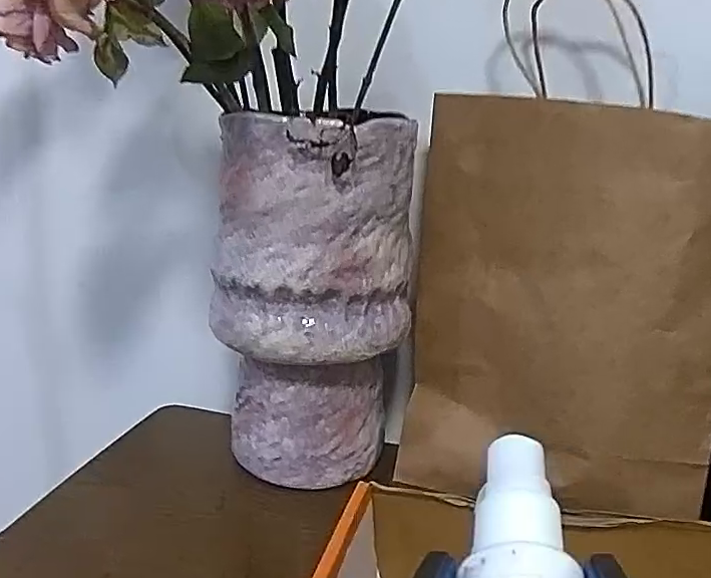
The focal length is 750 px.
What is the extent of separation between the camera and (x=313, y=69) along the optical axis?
1.749 ft

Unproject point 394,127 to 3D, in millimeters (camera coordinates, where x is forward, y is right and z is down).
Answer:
(436, 21, -95)

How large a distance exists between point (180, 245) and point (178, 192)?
0.04 m

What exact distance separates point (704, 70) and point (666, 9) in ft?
0.16

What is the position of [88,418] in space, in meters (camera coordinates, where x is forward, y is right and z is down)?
(0.693, -0.264, 0.117)

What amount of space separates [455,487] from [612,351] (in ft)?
0.45

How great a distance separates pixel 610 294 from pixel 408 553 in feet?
0.64

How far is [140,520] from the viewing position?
1.455 feet

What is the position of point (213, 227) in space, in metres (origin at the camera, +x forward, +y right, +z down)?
(0.595, -0.115, -0.050)

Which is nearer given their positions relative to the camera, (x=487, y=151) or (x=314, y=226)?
(x=314, y=226)

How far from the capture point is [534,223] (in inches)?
17.75

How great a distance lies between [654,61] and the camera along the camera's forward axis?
1.494 feet

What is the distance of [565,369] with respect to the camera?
44.7 centimetres

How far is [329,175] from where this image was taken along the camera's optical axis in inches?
16.69

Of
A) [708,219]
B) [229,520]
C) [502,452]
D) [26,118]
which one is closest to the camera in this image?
[502,452]

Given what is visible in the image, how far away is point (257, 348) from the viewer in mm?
451

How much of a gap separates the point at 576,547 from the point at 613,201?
20.6cm

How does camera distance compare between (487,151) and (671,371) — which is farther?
(487,151)

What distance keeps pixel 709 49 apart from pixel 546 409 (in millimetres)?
264

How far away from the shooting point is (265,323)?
446mm

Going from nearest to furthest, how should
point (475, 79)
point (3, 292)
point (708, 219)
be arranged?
point (708, 219) < point (475, 79) < point (3, 292)

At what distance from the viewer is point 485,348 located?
0.47 m

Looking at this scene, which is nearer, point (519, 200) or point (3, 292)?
point (519, 200)
